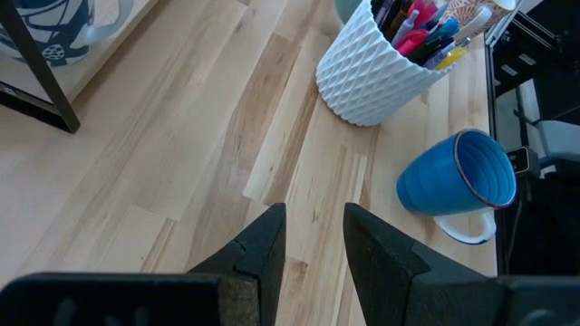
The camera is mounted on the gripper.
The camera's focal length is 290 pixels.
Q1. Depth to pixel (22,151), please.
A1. 23.9 cm

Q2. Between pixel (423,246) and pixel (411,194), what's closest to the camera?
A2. pixel (423,246)

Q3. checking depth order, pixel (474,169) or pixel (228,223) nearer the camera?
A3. pixel (228,223)

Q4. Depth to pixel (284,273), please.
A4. 28.7 cm

